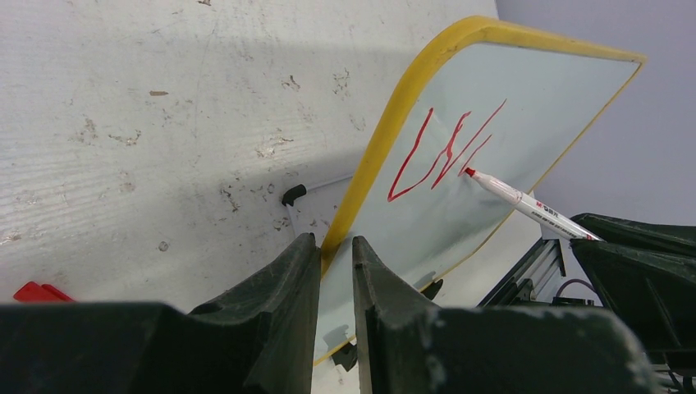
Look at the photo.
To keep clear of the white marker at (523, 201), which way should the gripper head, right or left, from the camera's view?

left

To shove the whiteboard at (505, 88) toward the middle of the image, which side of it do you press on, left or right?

right

